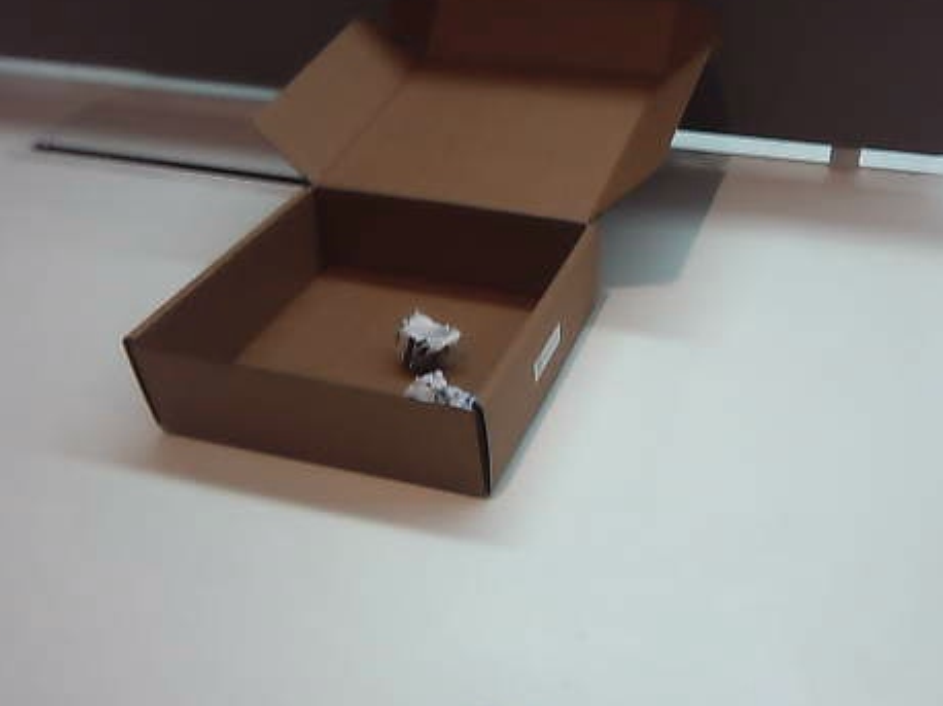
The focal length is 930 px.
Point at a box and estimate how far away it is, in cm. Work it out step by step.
Location: (464, 134)
Edge pixels: (260, 127), (591, 307)
Size in pixels = sqrt((591 - 260)**2 + (307 - 127)**2) = 377 px
Real size ~ 26.0 cm
Depth = focal length * real size / size in pixels = 930 * 26.0 / 377 = 64.1 cm
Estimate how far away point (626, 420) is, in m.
0.534
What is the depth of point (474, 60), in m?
0.746
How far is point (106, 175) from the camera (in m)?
0.784
